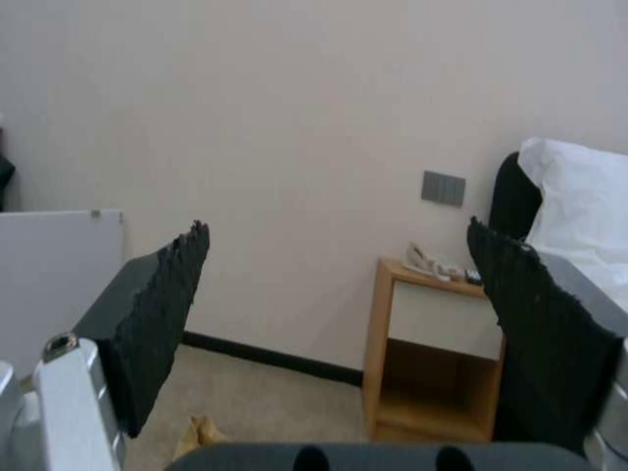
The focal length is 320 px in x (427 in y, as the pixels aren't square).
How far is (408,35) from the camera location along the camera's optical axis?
4.212 feet

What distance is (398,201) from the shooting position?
4.381 ft

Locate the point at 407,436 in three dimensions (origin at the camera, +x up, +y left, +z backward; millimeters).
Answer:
(-514, -314, -1078)

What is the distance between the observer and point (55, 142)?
138.8 cm

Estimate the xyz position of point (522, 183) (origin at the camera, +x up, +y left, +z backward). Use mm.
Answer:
(144, -781, -1194)

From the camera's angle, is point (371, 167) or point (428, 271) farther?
point (371, 167)

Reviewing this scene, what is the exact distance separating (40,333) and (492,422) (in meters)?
1.51

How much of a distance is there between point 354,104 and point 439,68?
0.36m

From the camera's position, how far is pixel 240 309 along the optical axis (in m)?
1.40

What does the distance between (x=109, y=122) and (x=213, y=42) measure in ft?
1.72

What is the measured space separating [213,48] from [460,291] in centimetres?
118.3

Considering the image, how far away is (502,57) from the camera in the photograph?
1.27 metres

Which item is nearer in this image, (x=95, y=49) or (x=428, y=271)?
(x=428, y=271)

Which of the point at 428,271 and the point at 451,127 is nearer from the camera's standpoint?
the point at 428,271

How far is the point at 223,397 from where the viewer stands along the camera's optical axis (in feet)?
3.76

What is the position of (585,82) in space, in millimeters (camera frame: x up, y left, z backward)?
(453, -1071, -1258)

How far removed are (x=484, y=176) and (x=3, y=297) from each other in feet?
5.46

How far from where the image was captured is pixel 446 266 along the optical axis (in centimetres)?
110.2

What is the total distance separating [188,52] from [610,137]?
1.73 m

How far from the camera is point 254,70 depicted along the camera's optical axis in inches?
52.14

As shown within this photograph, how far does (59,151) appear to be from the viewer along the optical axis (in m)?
1.39
